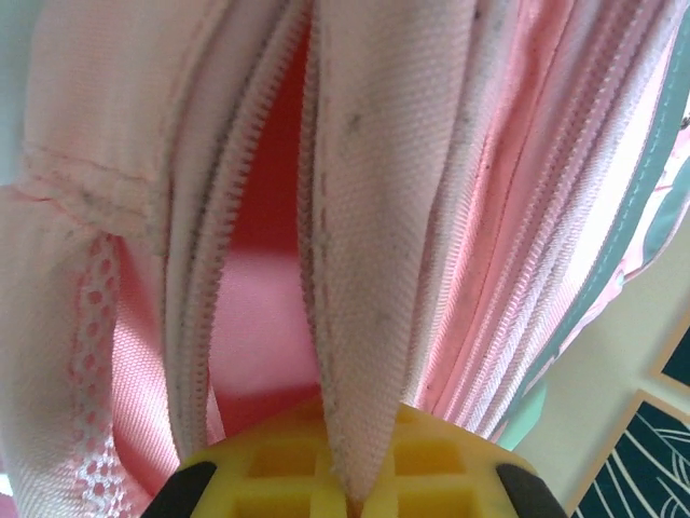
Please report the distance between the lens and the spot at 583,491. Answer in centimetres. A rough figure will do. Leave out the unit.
58
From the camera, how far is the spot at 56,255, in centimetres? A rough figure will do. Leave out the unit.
8
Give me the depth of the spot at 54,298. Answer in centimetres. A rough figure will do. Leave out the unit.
8
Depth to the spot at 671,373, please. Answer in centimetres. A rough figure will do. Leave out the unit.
53
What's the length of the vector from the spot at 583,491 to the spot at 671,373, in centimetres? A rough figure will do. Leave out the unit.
20
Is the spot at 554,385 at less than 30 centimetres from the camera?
No.
